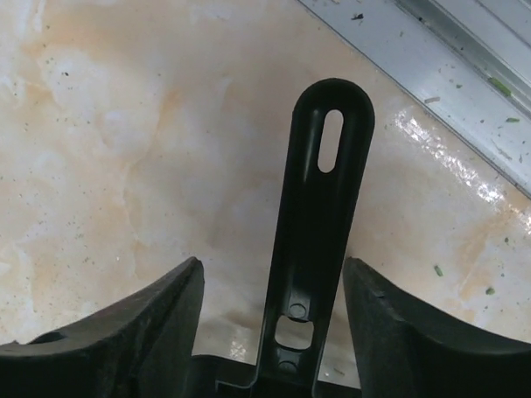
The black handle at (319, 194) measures 23 mm across.
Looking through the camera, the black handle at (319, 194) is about 115 mm away.
